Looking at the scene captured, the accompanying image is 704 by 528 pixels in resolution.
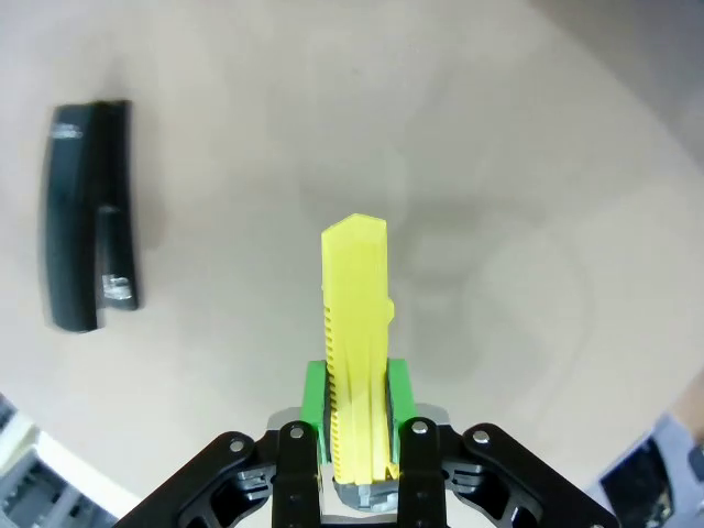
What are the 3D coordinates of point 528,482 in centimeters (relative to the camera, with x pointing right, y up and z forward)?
(4.1, -4.9, 7.7)

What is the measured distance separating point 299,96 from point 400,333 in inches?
4.95

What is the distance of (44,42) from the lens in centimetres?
15.8

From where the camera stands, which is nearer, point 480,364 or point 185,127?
point 185,127

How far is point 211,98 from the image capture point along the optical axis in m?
0.168

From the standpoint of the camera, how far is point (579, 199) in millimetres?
169

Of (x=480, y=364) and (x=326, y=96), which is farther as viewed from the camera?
(x=480, y=364)

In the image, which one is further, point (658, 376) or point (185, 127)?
point (658, 376)

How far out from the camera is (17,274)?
219mm

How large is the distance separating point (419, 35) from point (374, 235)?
96mm

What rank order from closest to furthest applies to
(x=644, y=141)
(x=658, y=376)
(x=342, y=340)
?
1. (x=342, y=340)
2. (x=644, y=141)
3. (x=658, y=376)

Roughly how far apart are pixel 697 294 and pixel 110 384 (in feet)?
1.296

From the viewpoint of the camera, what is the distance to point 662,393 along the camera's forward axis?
0.665ft

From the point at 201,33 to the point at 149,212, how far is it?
96 mm

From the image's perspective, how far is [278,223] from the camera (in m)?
0.187

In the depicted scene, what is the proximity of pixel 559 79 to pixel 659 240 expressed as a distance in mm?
102

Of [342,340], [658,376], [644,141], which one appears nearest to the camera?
[342,340]

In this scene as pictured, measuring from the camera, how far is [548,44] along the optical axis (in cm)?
14.4

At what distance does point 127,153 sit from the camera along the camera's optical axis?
0.177m

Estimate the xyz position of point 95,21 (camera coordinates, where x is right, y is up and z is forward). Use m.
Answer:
(-0.141, 0.137, 0.154)

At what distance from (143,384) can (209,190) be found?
0.145 meters

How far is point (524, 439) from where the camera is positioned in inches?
8.75

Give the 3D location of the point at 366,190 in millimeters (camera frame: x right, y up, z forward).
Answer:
(6, 36, 178)
